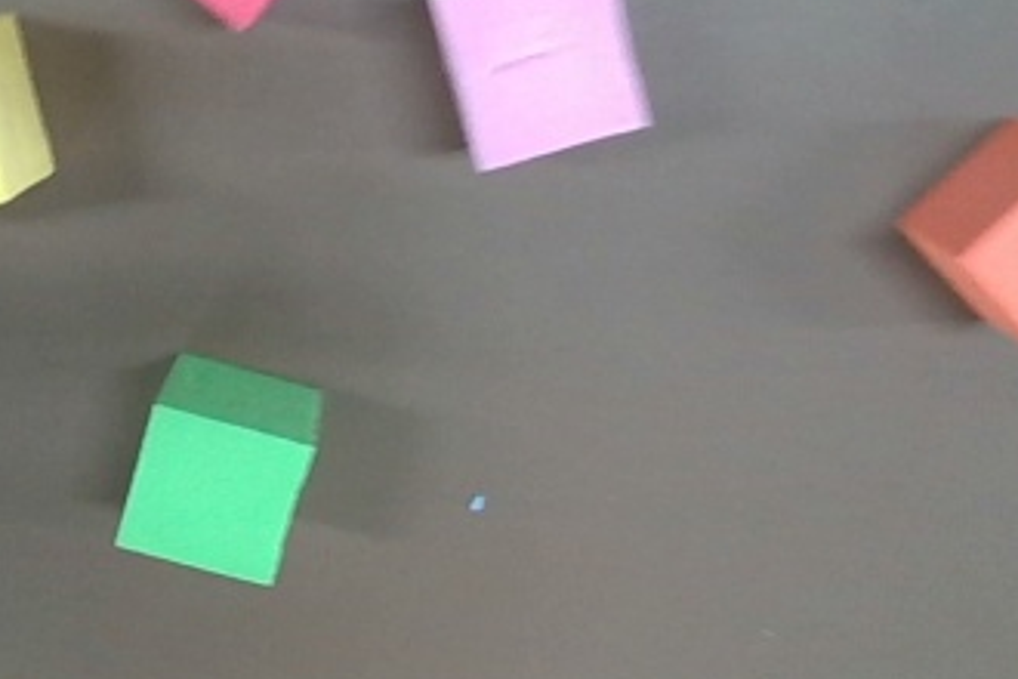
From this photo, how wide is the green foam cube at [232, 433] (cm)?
Maybe 6.0 cm.

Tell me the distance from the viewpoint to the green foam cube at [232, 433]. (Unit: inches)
Roughly 17.1 in.

